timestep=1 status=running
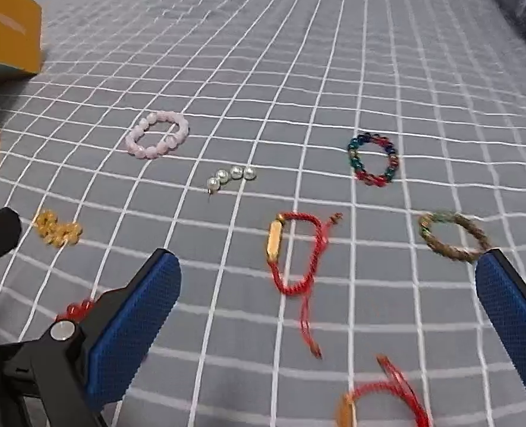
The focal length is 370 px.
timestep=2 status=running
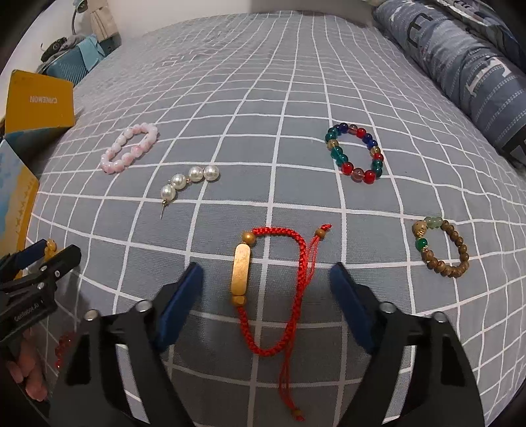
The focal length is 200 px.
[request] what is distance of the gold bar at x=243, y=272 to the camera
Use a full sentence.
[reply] The camera is separated from the gold bar at x=243, y=272 by 4.2in.
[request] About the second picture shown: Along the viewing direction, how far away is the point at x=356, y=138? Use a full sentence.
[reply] Relative to the camera, the point at x=356, y=138 sits at a depth of 6.8in.
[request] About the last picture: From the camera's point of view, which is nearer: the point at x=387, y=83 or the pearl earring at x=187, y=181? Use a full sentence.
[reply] Weighing the point at x=387, y=83 against the pearl earring at x=187, y=181 for camera distance, the nearer is the pearl earring at x=187, y=181.
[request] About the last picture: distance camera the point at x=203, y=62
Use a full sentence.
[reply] The distance from the camera to the point at x=203, y=62 is 13.1in.
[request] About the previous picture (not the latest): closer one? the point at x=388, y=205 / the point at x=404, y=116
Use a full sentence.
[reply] Of the point at x=388, y=205 and the point at x=404, y=116, nearest the camera position is the point at x=388, y=205.
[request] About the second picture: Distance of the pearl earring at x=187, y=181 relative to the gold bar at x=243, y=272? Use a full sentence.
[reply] The estimated distance from the pearl earring at x=187, y=181 to the gold bar at x=243, y=272 is 3.3in.
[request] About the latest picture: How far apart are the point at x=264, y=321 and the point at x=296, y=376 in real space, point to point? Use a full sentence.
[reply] Taking depth into account, the point at x=264, y=321 and the point at x=296, y=376 are 1.5in apart.
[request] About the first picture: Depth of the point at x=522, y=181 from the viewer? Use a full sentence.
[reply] From where the picture was taken, the point at x=522, y=181 is about 12.3in away.
